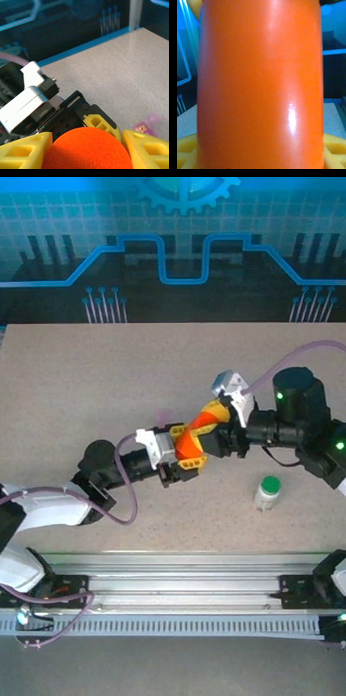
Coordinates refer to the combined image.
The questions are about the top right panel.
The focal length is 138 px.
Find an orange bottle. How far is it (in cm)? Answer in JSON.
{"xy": [259, 84], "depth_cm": 4.6}
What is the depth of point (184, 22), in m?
0.70
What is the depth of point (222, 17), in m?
0.05
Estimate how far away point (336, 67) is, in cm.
58.6
